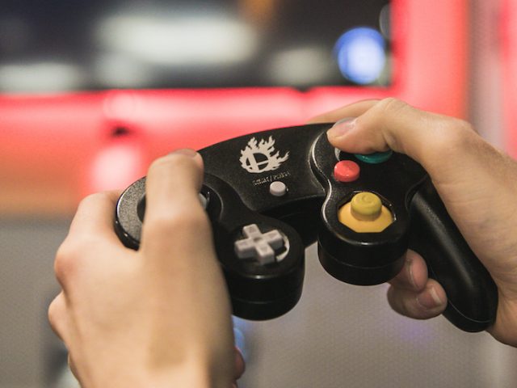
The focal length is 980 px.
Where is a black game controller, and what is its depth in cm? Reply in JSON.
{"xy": [328, 211], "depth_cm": 36.7}
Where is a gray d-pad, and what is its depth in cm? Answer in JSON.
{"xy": [258, 244], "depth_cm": 34.6}
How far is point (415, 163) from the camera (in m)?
0.388
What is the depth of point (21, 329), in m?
0.512
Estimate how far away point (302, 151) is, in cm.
39.8
